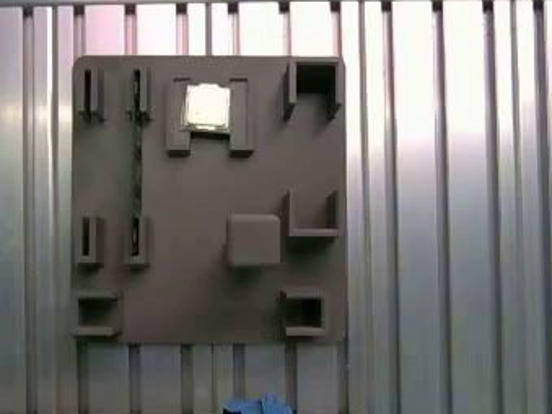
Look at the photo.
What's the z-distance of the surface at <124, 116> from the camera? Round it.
48 cm
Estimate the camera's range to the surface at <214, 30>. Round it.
51 cm
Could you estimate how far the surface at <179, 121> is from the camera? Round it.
48 cm
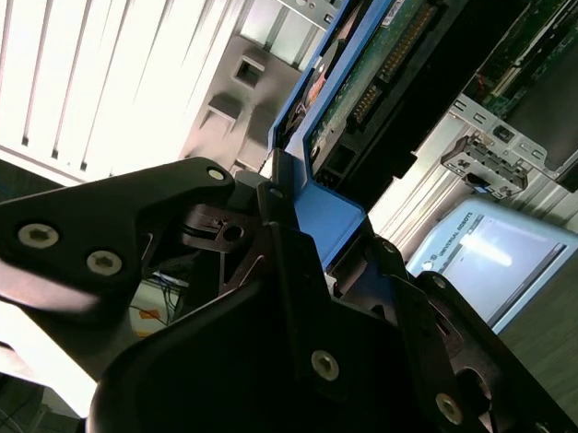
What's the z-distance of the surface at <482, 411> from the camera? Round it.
10 cm
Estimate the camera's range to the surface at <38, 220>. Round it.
7 cm
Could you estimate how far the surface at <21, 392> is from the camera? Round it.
187 cm
